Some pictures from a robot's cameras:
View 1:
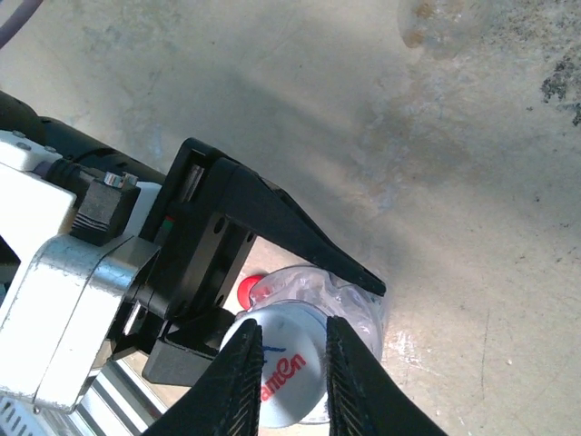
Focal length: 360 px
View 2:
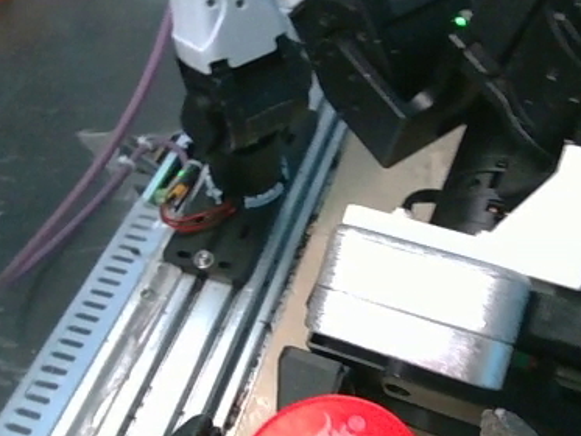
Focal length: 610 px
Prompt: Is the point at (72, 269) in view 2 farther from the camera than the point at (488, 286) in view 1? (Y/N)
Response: Y

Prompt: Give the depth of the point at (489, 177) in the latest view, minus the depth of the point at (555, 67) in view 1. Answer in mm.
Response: -42 millimetres

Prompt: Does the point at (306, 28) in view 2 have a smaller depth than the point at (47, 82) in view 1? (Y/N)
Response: Y

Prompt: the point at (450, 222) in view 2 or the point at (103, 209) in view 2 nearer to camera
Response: The point at (450, 222) in view 2

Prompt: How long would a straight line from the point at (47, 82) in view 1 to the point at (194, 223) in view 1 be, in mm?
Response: About 389 millimetres

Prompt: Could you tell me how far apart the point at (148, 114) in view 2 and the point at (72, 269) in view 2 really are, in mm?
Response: About 182 millimetres

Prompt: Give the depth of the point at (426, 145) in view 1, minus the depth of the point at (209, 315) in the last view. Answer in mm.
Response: -190 millimetres

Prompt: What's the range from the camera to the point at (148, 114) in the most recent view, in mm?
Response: About 601 millimetres

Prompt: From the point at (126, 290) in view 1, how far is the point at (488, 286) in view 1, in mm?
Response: About 241 millimetres

